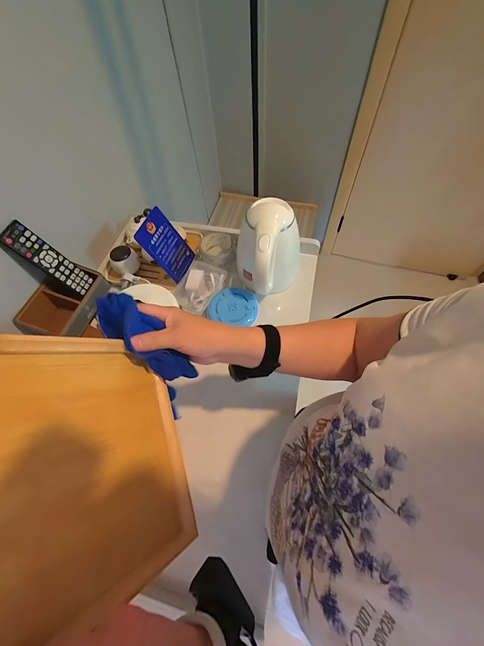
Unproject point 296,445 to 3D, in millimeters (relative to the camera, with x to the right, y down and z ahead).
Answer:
(70, 158, 358)

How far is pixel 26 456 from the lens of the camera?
0.208 meters

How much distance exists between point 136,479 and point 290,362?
0.226 metres

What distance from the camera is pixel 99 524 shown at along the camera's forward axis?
233 mm

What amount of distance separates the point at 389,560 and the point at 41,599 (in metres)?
0.226

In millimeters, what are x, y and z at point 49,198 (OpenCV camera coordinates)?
(-525, -339, 736)

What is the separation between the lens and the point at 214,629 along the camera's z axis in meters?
0.210

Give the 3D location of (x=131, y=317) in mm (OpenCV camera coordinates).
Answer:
(-127, -6, 313)

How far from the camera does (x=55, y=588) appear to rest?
19.2 cm

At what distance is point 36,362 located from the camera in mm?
236

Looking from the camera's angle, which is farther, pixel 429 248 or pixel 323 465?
pixel 429 248

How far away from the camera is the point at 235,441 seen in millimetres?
500

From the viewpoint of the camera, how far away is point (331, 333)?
0.381 metres

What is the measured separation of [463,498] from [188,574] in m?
0.417

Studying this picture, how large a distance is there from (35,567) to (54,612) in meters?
0.031

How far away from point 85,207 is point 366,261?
4.765 feet

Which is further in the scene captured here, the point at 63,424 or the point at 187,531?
the point at 187,531

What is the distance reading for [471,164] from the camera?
3.216ft

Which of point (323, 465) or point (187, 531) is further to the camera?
point (187, 531)

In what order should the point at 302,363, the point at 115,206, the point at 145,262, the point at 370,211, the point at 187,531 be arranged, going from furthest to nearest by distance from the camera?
the point at 370,211 → the point at 115,206 → the point at 145,262 → the point at 302,363 → the point at 187,531

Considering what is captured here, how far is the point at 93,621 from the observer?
19.8 centimetres

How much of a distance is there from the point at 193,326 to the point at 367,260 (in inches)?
61.21

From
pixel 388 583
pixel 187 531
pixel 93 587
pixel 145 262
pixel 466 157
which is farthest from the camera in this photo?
pixel 466 157
